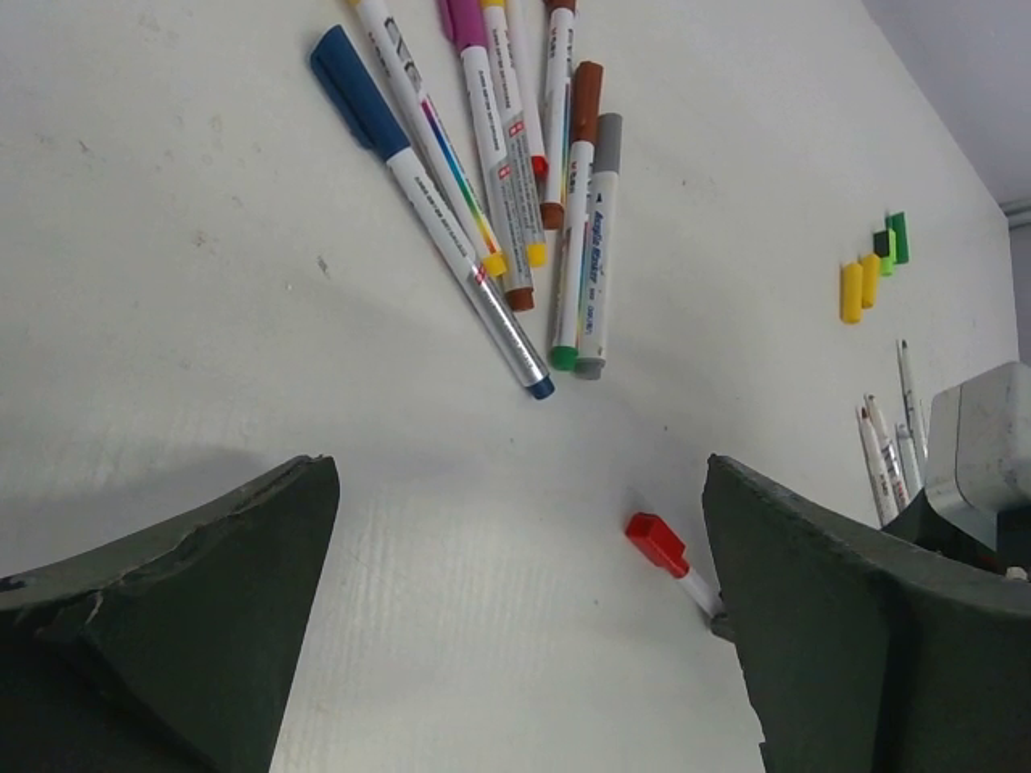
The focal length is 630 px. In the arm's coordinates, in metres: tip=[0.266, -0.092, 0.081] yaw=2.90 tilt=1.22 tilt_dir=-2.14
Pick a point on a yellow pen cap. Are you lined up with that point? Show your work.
Yellow pen cap: pixel (849, 272)
Spot straight below the gripper: (383, 483)
Error right in the picture ~ 0.339 m
Error up in the picture ~ 0.160 m
Picture right, in the arm's axes = (cos(yaw), sin(yaw)) = (cos(2.90), sin(2.90)) = (-0.971, 0.239)
Picture up, in the arm's axes = (-sin(yaw), cos(yaw)) = (-0.239, -0.971)
Move = error right * picture right + error up * picture up = 0.339 * (-0.971, 0.239) + 0.160 * (-0.239, -0.971) = (-0.367, -0.074) m
New position = tip + move = (0.266, -0.092) + (-0.367, -0.074) = (-0.101, -0.166) m
Distance to move = sqrt((-0.367)**2 + (-0.074)**2) = 0.374 m
Lined up (within 0.02 m)? 0.374 >= 0.02, so no
